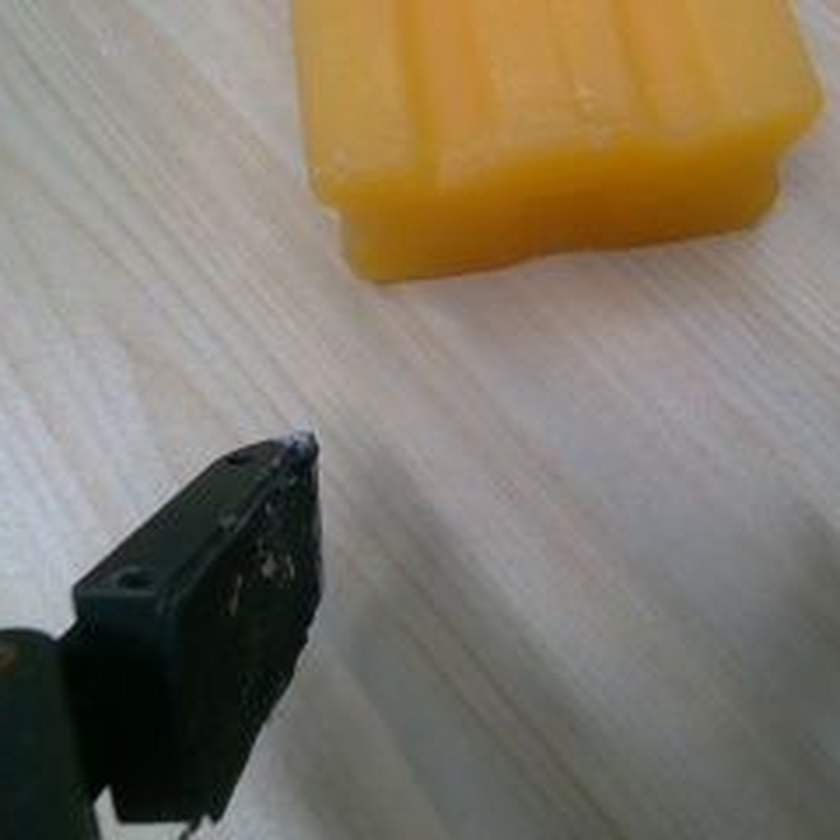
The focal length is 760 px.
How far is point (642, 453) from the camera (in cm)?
12.3
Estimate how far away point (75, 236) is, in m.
0.134
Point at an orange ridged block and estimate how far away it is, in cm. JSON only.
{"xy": [533, 127], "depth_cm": 10.6}
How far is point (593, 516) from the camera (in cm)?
12.0
